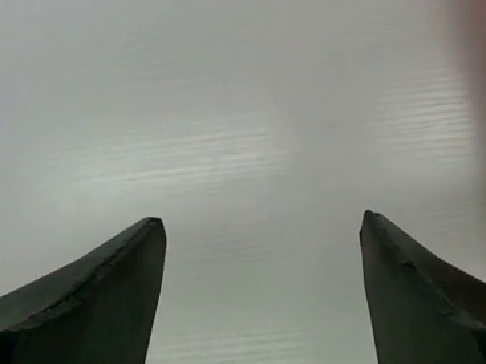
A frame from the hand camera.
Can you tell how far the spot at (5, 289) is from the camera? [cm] About 35.8 cm
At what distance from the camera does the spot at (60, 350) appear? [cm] About 8.6 cm
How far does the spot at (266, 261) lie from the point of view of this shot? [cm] About 31.8 cm
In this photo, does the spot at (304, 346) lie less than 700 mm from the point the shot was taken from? Yes
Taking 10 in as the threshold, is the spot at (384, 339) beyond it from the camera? No
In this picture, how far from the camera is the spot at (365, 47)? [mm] About 300 mm
